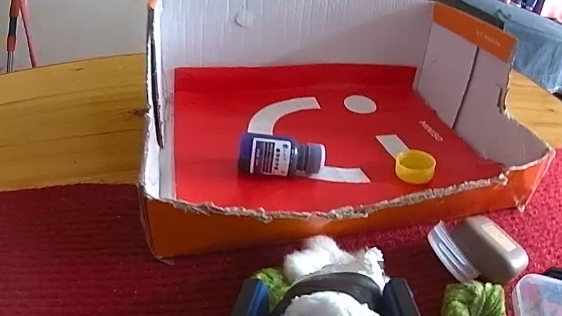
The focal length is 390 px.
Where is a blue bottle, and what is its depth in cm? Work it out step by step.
Position in the image: (280, 157)
Endpoints: (238, 153), (324, 162)
Span in pixels = √((324 - 238)² + (162 - 153)²) = 86 px
Physical span ≈ 5.8 cm
Distance = focal length · physical span / span in pixels = 390 · 5.8 / 86 = 26.3 cm
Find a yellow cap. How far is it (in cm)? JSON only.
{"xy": [415, 168], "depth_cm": 30.2}
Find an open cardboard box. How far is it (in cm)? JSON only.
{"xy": [324, 224], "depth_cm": 20.4}
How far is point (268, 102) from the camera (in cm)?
35.7
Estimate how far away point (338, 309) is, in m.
0.092
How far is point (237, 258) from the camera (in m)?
0.215
